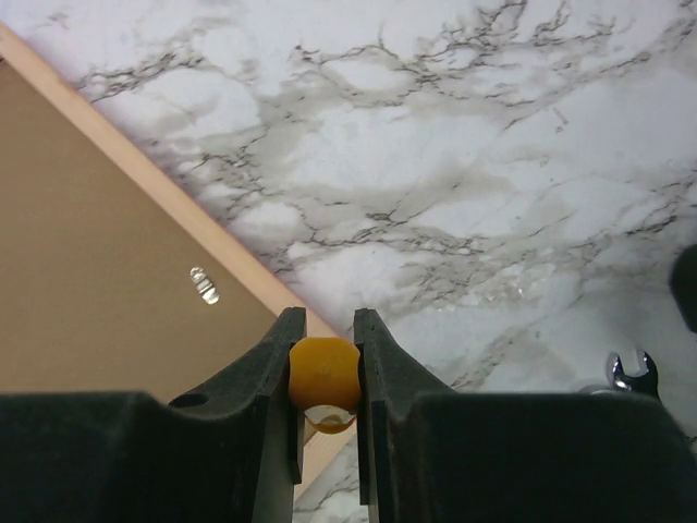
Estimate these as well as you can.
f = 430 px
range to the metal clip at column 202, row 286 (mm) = 248
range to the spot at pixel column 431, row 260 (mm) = 251
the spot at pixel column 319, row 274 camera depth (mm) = 254
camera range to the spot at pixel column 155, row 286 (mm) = 250
